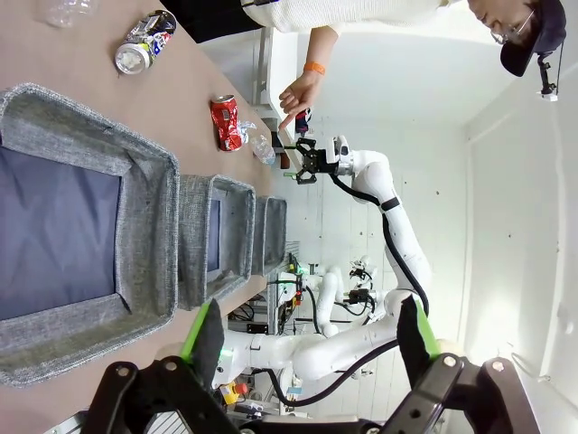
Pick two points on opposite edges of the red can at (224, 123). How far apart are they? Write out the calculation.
Physical size ≈ 4.9 cm
Endpoints: (215, 125), (237, 122)
Size in pixels = √((237 − 215)² + (125 − 122)²) = 22 px
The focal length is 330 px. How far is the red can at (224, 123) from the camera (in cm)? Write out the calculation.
Depth = focal length × physical size ÷ size in pixels = 330 × 4.9 ÷ 22 = 73.5 cm
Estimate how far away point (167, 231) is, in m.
0.408
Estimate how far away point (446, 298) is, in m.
3.242
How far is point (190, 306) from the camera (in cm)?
49.8
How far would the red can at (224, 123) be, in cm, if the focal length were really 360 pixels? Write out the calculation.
Depth = focal length × physical size ÷ size in pixels = 360 × 4.9 ÷ 22 = 80.2 cm
